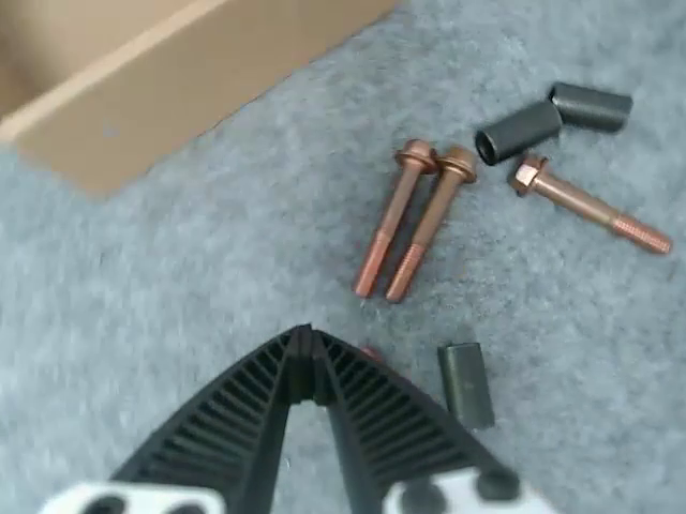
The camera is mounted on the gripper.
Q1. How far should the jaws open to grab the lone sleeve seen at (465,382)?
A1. 1.8 centimeters.

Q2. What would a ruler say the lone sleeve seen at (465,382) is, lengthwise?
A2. 3.4 centimeters.

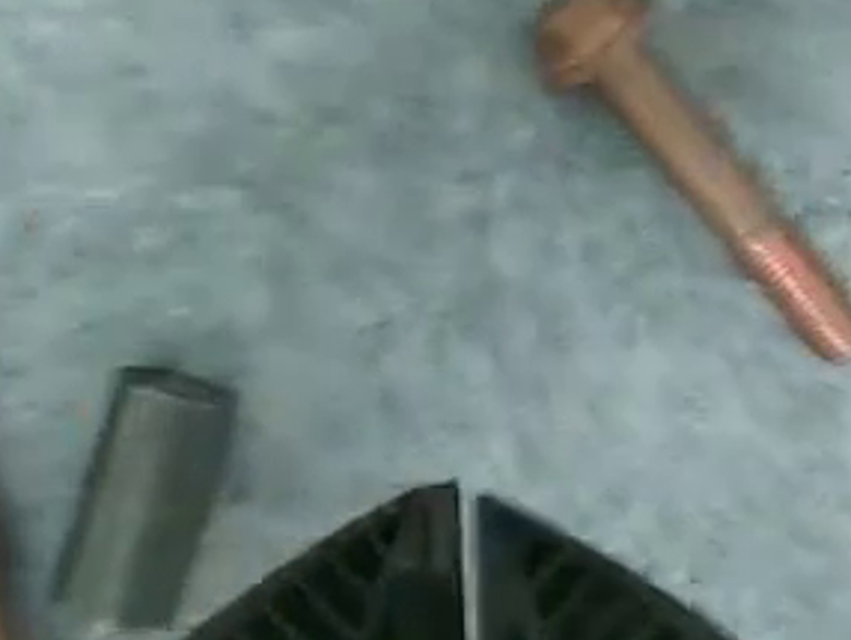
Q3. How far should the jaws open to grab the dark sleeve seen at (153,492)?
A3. 1.8 centimeters.

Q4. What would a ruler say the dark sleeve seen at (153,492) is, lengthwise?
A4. 3.6 centimeters.

